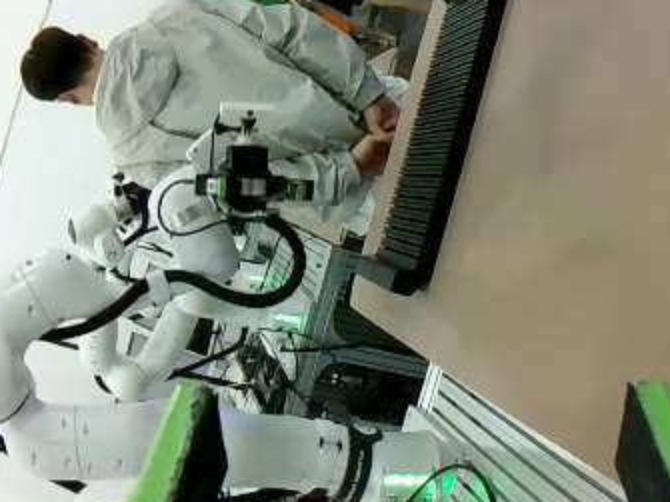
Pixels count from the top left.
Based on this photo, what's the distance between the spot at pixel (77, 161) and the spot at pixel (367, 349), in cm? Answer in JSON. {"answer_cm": 344.8}
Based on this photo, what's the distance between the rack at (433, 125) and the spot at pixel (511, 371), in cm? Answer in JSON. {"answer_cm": 44.2}
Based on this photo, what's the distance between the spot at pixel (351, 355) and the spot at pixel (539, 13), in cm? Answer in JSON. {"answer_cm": 150.7}
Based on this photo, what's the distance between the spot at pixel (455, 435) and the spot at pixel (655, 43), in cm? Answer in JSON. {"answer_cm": 68.1}
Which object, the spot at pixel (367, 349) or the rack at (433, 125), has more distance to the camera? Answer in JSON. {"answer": "spot at pixel (367, 349)"}
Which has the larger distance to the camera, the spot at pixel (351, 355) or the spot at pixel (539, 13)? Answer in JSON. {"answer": "spot at pixel (351, 355)"}
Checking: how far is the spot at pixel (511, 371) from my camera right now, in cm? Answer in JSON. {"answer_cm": 67.2}
